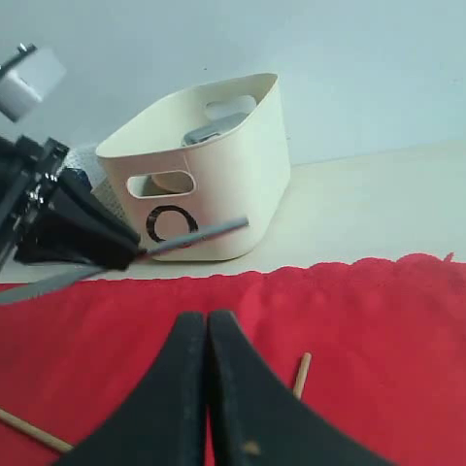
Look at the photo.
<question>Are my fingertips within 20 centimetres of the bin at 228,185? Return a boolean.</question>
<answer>false</answer>
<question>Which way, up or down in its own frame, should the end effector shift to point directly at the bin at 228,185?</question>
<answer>down</answer>
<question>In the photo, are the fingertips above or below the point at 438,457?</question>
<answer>above</answer>
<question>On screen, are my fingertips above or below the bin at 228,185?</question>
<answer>below</answer>
